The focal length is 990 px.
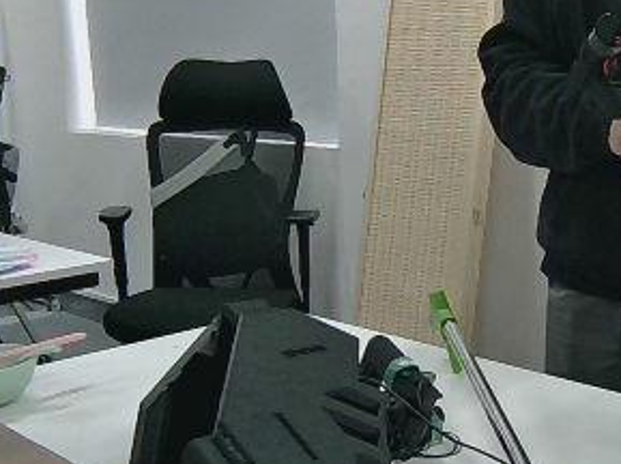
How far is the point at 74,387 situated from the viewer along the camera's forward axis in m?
1.35

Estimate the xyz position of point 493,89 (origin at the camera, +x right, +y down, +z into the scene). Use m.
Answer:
(0.260, -0.205, 1.411)

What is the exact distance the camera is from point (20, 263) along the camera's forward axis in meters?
2.17

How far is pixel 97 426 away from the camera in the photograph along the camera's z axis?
1.20 meters

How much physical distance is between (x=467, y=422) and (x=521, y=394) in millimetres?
123

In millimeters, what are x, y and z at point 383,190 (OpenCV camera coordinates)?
(210, -120, 2858)

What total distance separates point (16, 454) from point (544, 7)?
2.995 feet

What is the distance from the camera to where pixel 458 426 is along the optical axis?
113.8 cm

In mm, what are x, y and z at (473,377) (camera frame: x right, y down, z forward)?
(184, 164, 1103)

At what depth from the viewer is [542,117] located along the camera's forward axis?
51.20 inches

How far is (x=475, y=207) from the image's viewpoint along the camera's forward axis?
2665 mm

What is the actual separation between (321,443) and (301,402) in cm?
4.7

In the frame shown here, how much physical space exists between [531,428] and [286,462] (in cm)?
45.2

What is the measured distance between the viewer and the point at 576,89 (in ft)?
4.11

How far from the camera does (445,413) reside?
3.881ft

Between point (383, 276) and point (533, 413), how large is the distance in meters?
1.68

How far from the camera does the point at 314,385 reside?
86.8cm
